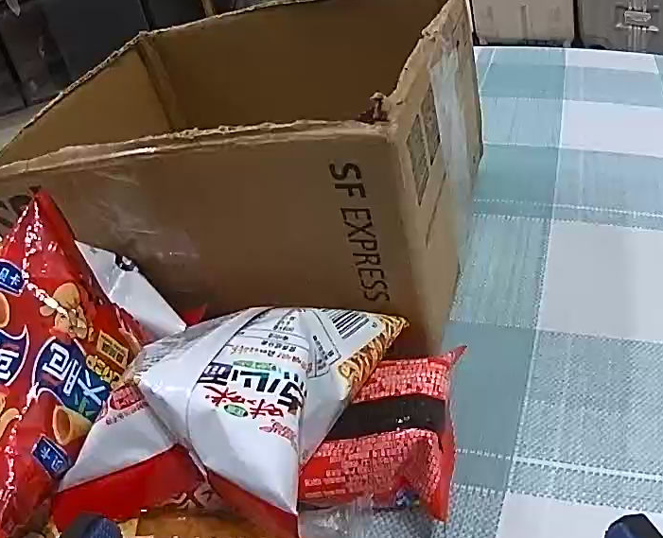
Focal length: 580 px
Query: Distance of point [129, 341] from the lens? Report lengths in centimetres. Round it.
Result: Approximately 17 centimetres.
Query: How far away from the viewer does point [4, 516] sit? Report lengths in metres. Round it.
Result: The depth is 0.11 metres.
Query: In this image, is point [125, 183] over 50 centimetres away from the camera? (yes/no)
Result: No.
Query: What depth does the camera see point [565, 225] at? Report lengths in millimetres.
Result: Roughly 260 millimetres from the viewpoint.
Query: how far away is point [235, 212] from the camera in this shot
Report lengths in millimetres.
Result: Estimated at 179 millimetres.
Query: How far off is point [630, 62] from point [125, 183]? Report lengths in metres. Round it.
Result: Approximately 0.41 metres.
